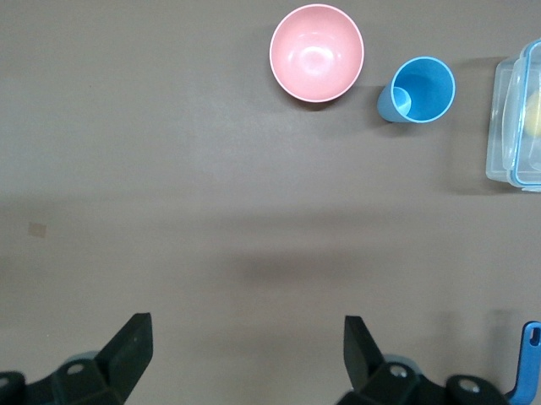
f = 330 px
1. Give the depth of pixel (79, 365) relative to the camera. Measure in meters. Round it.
0.11
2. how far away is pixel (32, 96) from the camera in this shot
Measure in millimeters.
529
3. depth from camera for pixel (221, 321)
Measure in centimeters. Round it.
57
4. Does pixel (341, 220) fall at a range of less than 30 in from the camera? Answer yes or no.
yes
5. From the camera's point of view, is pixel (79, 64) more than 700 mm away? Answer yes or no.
no
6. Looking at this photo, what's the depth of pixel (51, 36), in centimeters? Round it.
52
